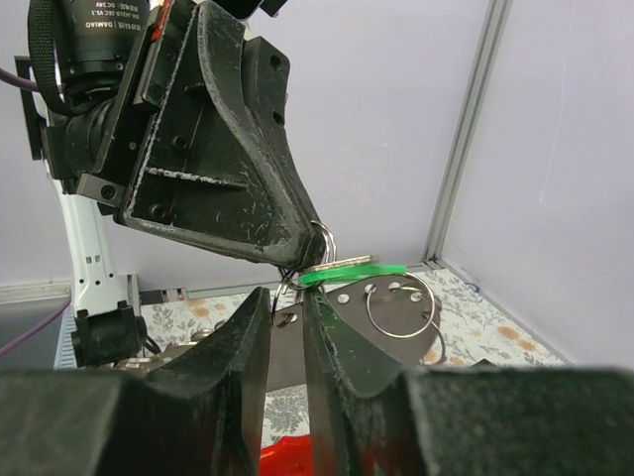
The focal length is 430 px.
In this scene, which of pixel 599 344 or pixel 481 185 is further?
pixel 481 185

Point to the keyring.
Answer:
(400, 306)

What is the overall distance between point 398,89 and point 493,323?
20.02 inches

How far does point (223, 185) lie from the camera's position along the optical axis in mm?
156

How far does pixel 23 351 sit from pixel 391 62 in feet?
2.734

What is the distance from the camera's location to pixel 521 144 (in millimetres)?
875

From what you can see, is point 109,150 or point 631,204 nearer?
point 109,150

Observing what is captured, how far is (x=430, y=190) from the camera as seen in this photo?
105.0 centimetres

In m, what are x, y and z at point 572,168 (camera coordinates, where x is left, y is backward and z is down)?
(-0.448, -0.783, -0.123)

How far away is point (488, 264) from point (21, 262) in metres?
0.954

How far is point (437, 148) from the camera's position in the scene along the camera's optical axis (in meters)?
1.003

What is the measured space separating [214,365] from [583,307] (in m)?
0.863

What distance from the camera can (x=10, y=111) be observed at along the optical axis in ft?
2.110

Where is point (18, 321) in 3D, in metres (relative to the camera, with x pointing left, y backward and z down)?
(0.506, -0.686, 0.142)

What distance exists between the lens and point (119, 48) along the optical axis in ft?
0.742

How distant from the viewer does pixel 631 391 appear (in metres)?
0.035

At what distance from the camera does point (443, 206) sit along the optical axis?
1.069 meters

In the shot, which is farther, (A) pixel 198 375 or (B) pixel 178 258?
(B) pixel 178 258
